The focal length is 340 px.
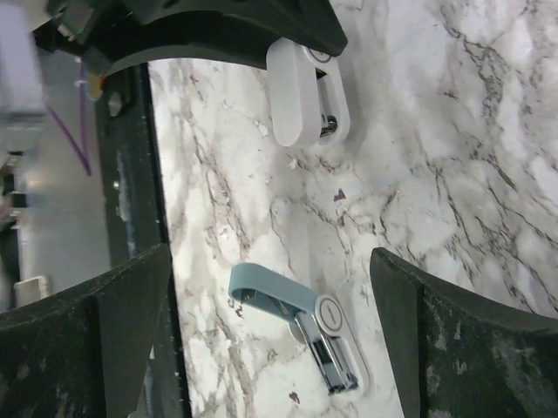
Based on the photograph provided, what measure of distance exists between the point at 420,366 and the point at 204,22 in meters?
0.16

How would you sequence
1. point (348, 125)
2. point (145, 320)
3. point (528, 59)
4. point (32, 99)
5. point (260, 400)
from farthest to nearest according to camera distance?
point (260, 400)
point (348, 125)
point (528, 59)
point (145, 320)
point (32, 99)

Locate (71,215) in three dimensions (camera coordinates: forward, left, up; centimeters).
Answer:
(54.2, 33.6, -0.6)

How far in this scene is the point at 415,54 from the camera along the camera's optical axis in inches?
7.55

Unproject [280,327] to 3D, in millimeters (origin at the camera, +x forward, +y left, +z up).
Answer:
(260, 1, -89)

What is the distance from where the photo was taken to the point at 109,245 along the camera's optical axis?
45.0cm

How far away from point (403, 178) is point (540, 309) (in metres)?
0.09

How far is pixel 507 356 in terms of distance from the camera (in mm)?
59

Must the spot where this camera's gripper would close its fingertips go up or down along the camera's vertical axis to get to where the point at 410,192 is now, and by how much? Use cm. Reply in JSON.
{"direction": "up", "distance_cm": 3.0}

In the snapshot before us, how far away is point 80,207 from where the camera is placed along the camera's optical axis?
51.8 cm

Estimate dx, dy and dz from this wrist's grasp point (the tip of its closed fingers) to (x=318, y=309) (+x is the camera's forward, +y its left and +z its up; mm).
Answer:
(60, -28, -41)

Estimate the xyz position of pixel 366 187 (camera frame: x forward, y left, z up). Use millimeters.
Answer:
(212, -53, 15)

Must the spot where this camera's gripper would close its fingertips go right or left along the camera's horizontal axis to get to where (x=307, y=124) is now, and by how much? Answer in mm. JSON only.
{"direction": "right", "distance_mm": 19}

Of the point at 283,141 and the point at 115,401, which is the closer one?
the point at 115,401

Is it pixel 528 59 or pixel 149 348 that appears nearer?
pixel 149 348

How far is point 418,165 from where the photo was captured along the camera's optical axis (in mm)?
192

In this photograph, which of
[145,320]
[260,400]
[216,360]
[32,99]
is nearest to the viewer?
[32,99]

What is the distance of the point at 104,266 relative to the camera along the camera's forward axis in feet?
1.51

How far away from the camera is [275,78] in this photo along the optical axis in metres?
0.18

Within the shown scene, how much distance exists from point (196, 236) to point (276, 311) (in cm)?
14.3

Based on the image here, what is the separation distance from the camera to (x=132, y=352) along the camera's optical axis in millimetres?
115

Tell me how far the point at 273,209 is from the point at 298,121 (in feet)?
0.34

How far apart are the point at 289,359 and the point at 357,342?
0.204 feet

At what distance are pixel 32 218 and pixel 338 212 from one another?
72.1 centimetres

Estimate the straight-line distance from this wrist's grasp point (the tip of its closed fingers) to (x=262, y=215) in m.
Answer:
0.12

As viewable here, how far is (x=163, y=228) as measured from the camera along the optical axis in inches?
14.90

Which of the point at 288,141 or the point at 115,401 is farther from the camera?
the point at 288,141
